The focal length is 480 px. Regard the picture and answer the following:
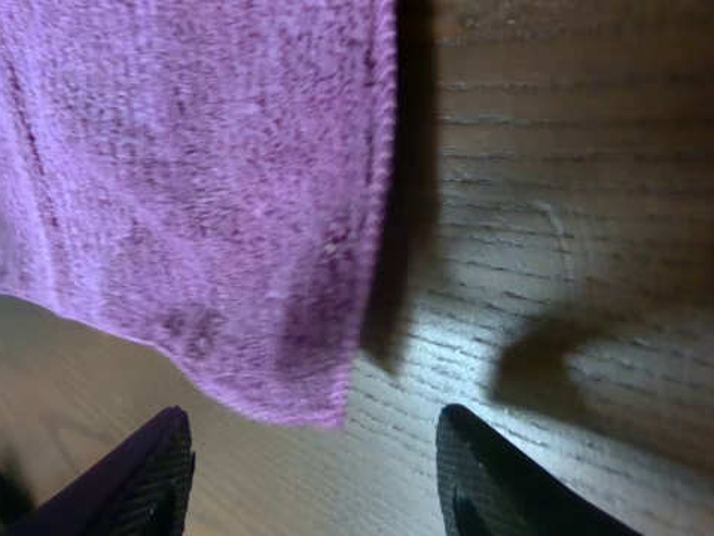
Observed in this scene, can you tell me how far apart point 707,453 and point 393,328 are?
0.191 feet

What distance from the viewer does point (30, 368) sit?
11.31 inches

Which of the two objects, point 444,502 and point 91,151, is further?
point 91,151

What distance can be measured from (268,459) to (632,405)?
0.367ft

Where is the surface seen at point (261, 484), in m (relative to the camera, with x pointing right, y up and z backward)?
(-0.034, -0.076, -0.167)

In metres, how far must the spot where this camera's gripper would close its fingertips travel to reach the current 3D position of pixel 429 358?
0.033

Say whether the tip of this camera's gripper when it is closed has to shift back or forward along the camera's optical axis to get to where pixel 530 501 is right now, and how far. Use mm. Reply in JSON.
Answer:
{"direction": "back", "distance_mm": 32}

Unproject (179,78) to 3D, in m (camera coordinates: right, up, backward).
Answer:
(-0.046, 0.049, -0.119)

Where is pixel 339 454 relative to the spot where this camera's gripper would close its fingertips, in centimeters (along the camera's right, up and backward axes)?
(0.5, -1.8, -4.2)

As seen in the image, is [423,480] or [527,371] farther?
[423,480]

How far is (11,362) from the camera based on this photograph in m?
0.312

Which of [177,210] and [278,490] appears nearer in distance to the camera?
[177,210]

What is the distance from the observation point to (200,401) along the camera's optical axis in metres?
0.174

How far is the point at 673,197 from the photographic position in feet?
0.246

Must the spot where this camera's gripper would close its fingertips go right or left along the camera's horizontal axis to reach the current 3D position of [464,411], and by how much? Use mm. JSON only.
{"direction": "right", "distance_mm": 29}

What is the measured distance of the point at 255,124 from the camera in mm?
110

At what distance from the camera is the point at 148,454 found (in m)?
0.070

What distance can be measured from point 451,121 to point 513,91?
12 mm

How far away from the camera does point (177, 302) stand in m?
0.148

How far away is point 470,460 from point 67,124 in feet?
0.527

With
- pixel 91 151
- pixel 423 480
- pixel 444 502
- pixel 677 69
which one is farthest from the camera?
pixel 91 151

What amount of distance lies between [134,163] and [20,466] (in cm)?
40.0

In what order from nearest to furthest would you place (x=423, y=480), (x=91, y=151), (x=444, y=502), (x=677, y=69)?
(x=677, y=69)
(x=444, y=502)
(x=423, y=480)
(x=91, y=151)

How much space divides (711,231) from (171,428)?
0.089 metres

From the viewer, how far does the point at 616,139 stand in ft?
0.251

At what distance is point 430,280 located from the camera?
10.2 cm

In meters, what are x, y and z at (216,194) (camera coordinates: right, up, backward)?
(-0.037, 0.019, -0.124)
